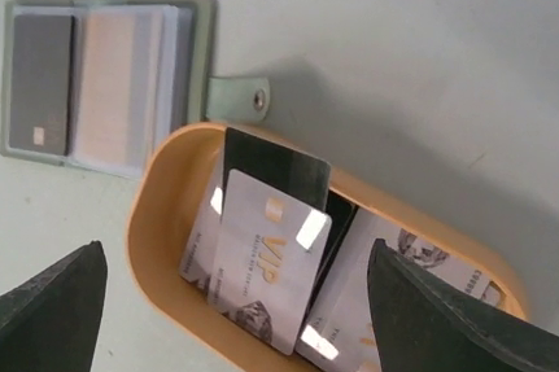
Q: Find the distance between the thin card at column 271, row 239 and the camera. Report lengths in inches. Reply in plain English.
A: The camera is separated from the thin card at column 271, row 239 by 10.3 in.
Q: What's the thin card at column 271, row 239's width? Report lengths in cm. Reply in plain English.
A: The thin card at column 271, row 239 is approximately 5.2 cm in width.
